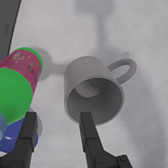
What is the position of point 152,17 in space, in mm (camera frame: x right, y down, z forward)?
(118, -107, 230)

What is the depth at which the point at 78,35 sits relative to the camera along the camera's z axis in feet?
0.75

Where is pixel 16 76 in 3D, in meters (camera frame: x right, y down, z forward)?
(-0.064, -0.007, 0.141)

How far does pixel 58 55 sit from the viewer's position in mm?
240

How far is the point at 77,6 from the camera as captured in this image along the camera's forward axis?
0.688 feet

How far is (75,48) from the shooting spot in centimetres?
23.8

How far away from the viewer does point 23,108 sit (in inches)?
5.50

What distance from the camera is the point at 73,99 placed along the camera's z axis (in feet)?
0.83

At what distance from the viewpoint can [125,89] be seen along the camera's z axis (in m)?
0.28

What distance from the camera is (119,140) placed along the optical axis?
34.7 centimetres

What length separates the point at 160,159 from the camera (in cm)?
42.5
